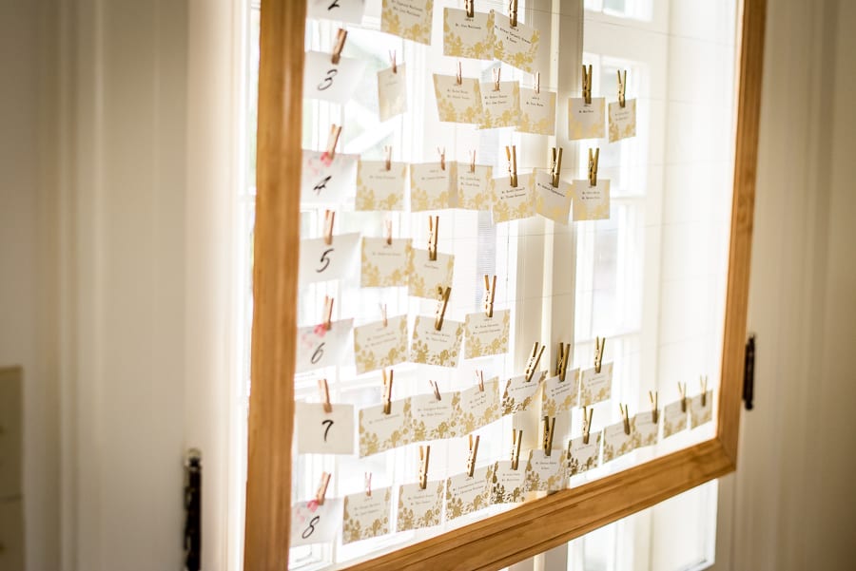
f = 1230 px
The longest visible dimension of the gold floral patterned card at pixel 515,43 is 10 cm.
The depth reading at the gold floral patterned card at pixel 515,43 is 156 cm.
